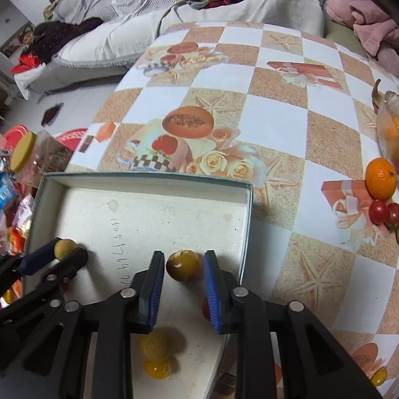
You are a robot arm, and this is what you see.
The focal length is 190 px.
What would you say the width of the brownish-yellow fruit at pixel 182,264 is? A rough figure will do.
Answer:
Roughly 2 centimetres.
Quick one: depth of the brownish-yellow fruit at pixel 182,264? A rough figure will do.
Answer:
Roughly 11 centimetres.
